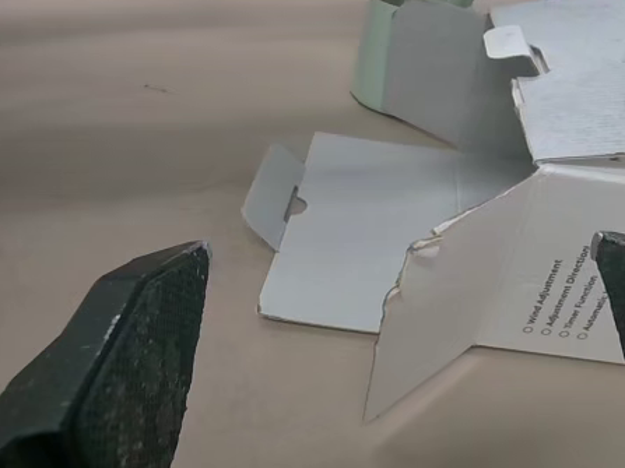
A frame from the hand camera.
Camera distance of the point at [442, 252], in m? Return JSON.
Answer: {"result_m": 0.141}
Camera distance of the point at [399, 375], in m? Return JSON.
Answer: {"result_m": 0.177}
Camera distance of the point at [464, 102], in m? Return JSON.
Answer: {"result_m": 0.299}
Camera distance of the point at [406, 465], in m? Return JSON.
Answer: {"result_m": 0.174}
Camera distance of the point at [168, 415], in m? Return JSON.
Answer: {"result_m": 0.082}
